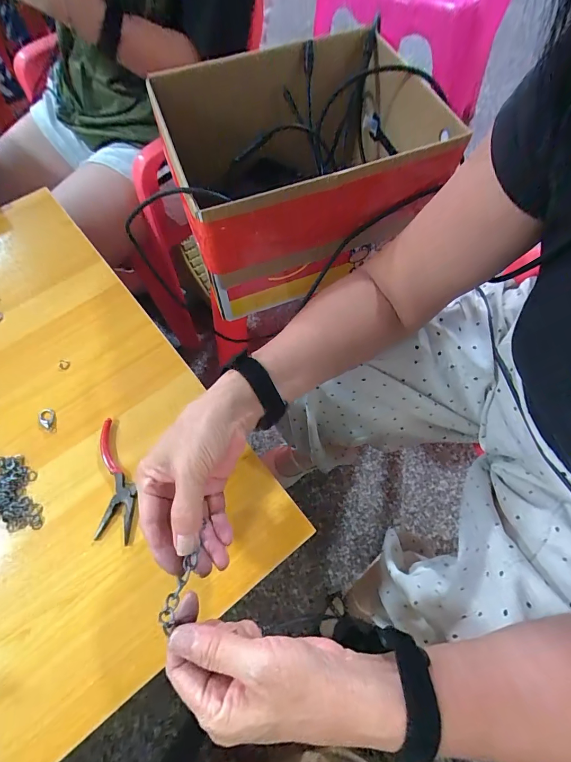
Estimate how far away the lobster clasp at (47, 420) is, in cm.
38.3
